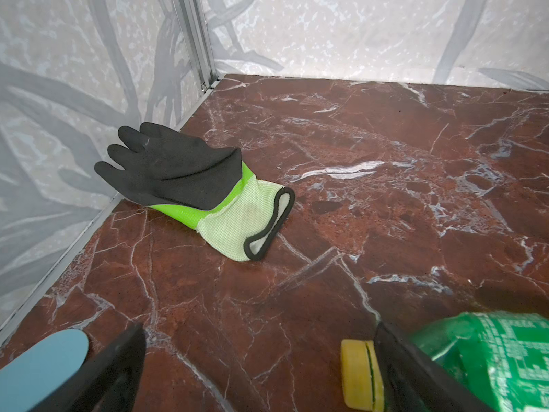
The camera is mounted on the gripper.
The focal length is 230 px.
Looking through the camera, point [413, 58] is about 0.357 meters away.
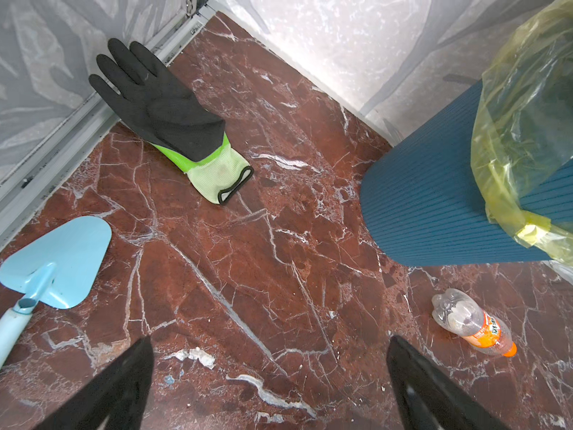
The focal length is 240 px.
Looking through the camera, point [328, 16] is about 0.419 meters away.
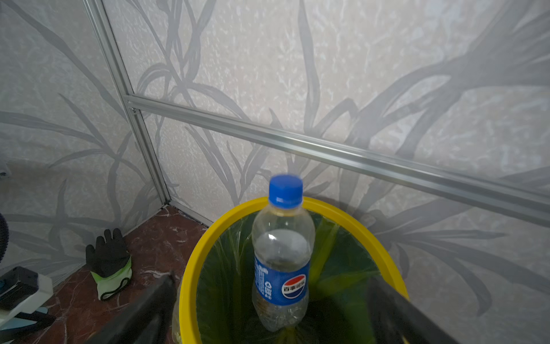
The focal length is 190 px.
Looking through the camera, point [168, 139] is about 0.642 meters away.
